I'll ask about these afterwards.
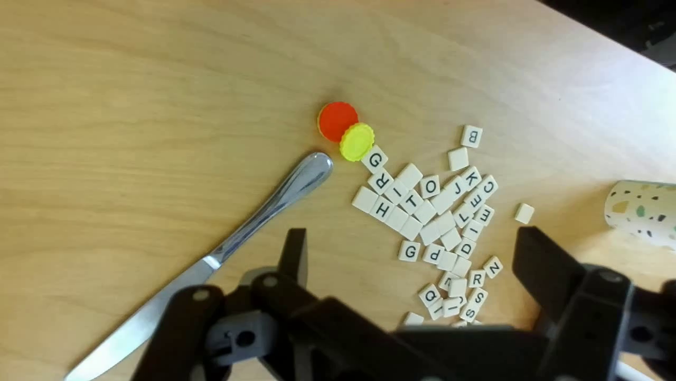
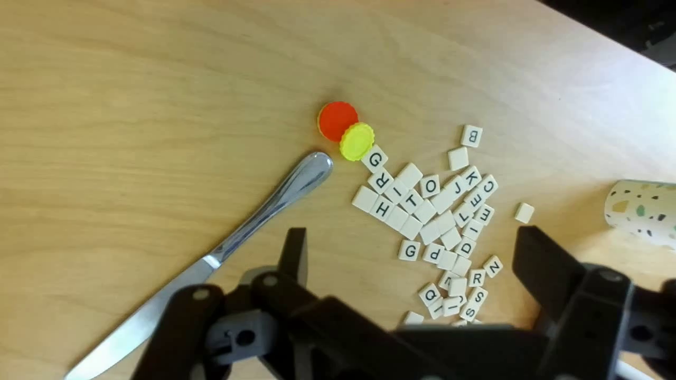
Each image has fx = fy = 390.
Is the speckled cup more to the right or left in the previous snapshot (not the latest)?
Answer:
right
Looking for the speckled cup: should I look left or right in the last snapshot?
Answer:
right
